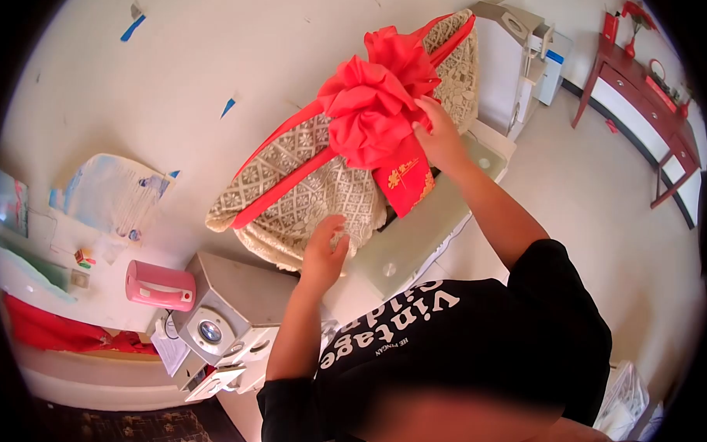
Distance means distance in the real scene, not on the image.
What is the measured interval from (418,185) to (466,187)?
54.9cm

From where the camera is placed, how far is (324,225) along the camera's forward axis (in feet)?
1.240

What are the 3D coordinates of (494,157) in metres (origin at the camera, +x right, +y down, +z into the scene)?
(0.645, -0.294, 0.926)

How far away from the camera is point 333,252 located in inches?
14.82

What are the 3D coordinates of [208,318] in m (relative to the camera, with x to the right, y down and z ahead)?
(-0.452, 0.299, 0.594)

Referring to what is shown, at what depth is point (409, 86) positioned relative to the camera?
43.7cm

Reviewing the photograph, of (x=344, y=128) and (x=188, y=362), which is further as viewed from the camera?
(x=188, y=362)

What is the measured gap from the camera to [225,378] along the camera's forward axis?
0.673 meters

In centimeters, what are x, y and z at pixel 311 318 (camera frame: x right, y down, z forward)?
(-6.9, 16.1, 36.6)

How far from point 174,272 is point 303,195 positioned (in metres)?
0.484

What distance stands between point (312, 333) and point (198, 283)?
1.612ft

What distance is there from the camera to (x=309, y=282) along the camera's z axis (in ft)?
1.177

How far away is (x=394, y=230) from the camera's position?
0.959 metres

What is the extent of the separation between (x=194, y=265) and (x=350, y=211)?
0.564m

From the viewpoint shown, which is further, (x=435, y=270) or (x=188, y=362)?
(x=435, y=270)

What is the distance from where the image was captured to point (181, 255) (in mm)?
690

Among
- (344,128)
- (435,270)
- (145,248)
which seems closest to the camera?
(344,128)

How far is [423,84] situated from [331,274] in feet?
1.423

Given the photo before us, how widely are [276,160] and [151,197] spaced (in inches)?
16.79

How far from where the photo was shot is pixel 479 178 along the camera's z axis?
331 millimetres

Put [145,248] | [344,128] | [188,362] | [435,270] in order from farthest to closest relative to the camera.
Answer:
[435,270], [188,362], [145,248], [344,128]

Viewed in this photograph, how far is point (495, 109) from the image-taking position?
1.128 meters

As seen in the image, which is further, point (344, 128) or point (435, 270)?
point (435, 270)
